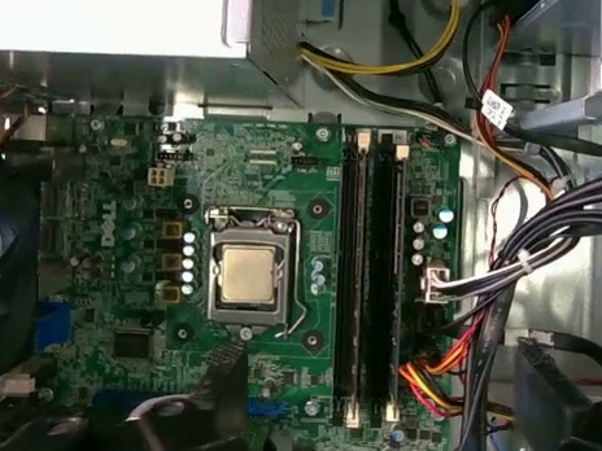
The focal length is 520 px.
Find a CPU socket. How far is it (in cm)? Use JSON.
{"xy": [254, 242], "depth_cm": 29.0}
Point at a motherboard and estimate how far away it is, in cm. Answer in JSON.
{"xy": [283, 240], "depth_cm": 29.0}
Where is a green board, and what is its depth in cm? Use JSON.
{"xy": [108, 223], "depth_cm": 29.6}
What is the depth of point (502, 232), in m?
0.31
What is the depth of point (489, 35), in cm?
30.0
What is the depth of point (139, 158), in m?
0.30
